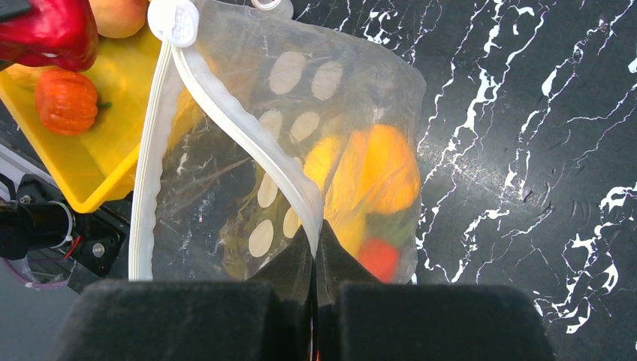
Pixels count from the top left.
Measured from the camera, the closer of the surface at (105, 247) and the surface at (575, 170) is the surface at (575, 170).
Between the surface at (22, 268) and the surface at (307, 245), the one closer to the camera is the surface at (307, 245).
The range from the camera to the surface at (326, 232) is 12.5 cm.
The scene depth at the surface at (536, 277) is 32.1 cm.
